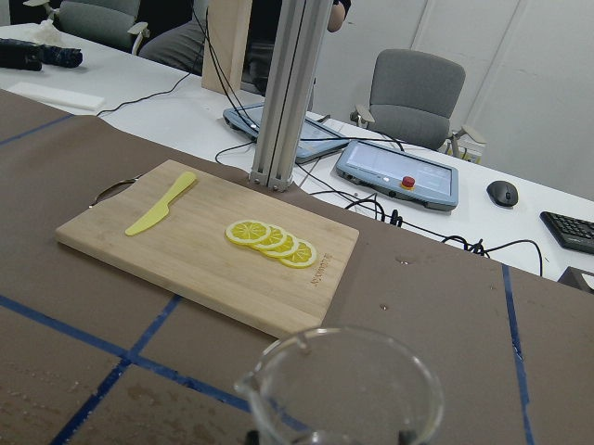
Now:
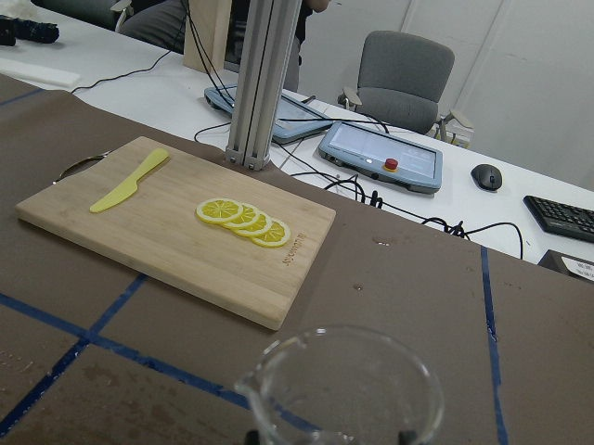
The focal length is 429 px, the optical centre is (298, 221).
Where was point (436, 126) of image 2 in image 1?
[448, 141]
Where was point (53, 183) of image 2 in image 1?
[89, 207]
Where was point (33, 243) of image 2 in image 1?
[73, 265]
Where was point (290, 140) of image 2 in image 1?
[307, 159]
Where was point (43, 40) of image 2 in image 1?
[67, 65]
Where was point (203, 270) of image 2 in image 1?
[235, 291]
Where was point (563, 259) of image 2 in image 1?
[583, 275]
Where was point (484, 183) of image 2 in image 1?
[500, 199]
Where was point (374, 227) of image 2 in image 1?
[397, 247]
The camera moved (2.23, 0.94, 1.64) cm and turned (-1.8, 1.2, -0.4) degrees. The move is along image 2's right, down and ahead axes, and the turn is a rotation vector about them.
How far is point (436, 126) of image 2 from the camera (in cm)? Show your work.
Same point in image 1: (448, 141)
Lens distortion: small
Without the rotation = (448, 141) rotated by (1.8, -1.2, 0.4) degrees = (439, 129)
Shift in x = 439 - 436 = 3 px, too small to triangulate
Estimated depth ≈ 207.2 cm
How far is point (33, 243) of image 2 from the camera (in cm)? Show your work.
Same point in image 1: (73, 265)
Lens distortion: small
Without the rotation = (73, 265) rotated by (1.8, -1.2, 0.4) degrees = (62, 250)
Shift in x = 62 - 33 = 29 px
Pixels from centre = 62 - 298 = -236 px
Depth = (focal length * move right - pixels from centre * move ahead) / shift = (429 * 2.23 - (-236) * 1.64) / 29 = (956.67 - (-387.04)) / 29 = 1343.71 / 29 = 46.3 cm
